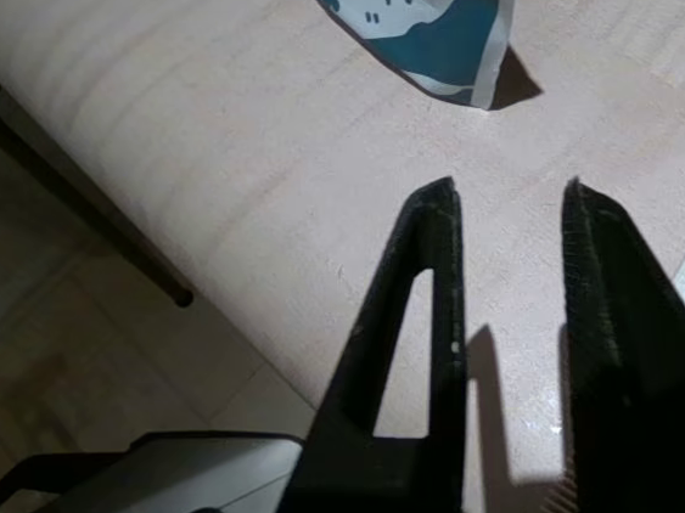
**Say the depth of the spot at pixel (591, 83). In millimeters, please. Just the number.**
214

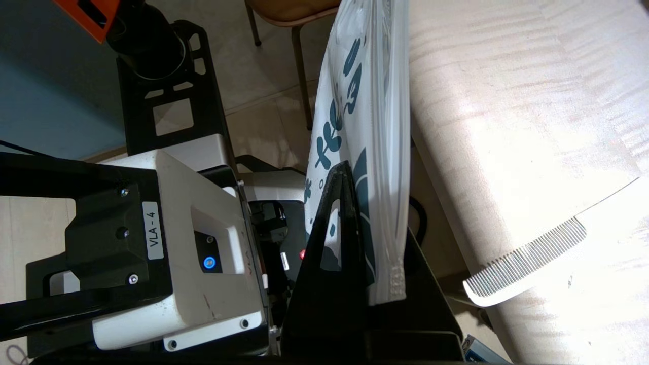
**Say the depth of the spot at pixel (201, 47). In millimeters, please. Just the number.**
560

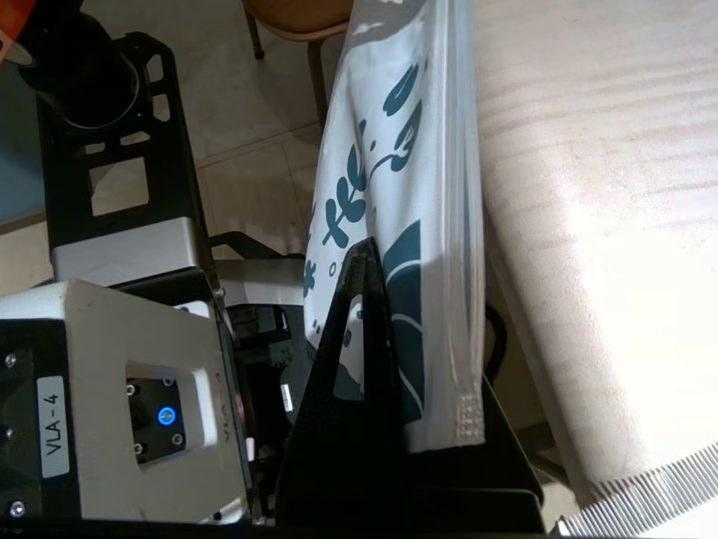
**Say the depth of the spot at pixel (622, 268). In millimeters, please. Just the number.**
248

